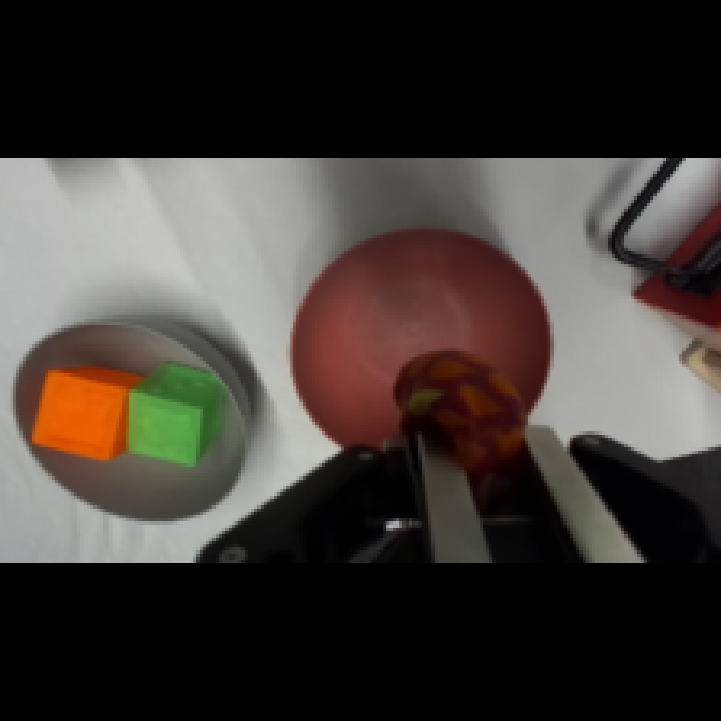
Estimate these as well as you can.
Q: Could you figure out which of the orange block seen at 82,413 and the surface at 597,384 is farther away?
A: The surface at 597,384.
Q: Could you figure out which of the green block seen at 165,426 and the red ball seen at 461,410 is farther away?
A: The green block.
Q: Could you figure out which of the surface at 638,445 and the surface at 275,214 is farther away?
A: The surface at 638,445.
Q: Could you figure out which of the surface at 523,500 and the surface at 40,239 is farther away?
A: The surface at 40,239.
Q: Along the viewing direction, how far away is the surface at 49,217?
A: 29.8 centimetres.
